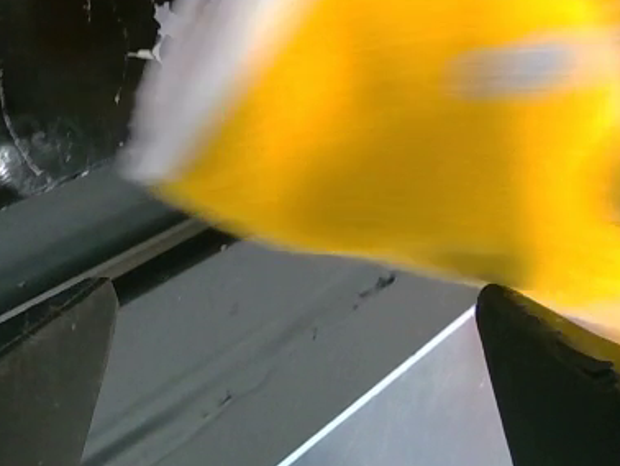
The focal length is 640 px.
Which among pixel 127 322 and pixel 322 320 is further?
pixel 322 320

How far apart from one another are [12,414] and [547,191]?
0.113 metres

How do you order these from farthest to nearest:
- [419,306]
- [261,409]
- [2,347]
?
[419,306] → [261,409] → [2,347]

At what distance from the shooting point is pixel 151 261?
187 millimetres

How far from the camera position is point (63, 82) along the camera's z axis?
5.72 inches

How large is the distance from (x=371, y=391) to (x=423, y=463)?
4.56 inches

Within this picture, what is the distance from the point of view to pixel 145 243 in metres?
0.183

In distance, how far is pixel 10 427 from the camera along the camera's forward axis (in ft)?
0.322

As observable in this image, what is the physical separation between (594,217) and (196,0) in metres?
0.109

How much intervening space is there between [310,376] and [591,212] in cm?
15.0

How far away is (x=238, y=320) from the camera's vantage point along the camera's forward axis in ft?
0.721

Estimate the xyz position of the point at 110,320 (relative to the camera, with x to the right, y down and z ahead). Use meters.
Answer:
(-0.046, 0.020, 0.147)

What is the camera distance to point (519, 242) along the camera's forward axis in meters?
0.141

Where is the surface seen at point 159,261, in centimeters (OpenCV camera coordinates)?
(-4.5, 0.8, 18.9)

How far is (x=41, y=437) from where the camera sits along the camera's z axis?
110mm

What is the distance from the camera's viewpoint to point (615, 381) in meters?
0.090

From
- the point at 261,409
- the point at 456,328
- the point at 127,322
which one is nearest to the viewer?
the point at 127,322

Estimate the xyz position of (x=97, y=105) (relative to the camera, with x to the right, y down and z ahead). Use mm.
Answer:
(-52, -31, 154)

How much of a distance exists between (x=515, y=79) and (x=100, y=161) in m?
0.102

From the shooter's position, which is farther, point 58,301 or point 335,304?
point 335,304

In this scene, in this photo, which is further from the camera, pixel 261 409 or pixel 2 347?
pixel 261 409

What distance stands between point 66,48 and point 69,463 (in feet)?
0.292

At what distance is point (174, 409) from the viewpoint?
0.215m
